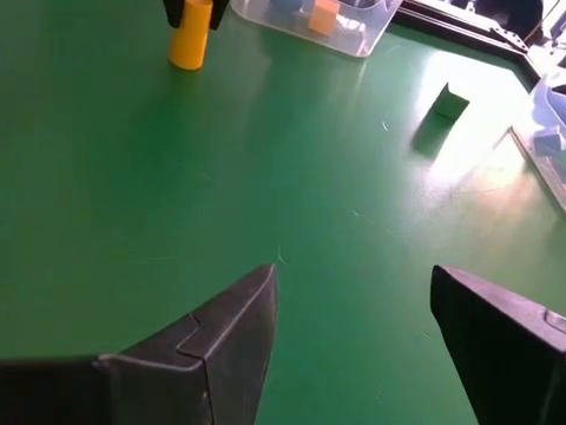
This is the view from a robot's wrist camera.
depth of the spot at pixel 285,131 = 35.7 cm
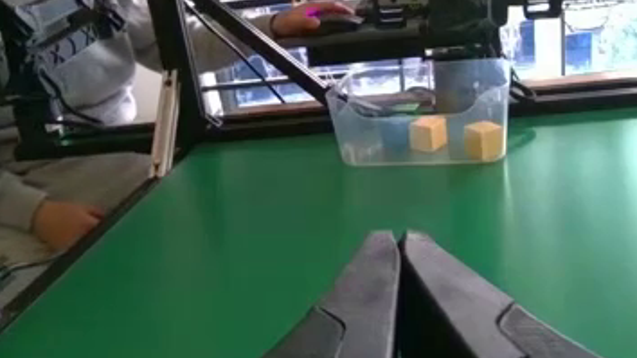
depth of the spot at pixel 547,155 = 62.3 cm
